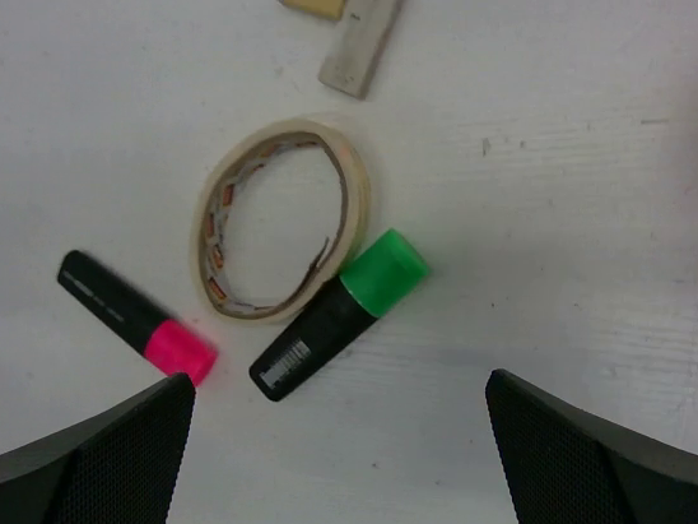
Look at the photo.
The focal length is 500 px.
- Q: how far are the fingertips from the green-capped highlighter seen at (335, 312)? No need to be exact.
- 8 centimeters.
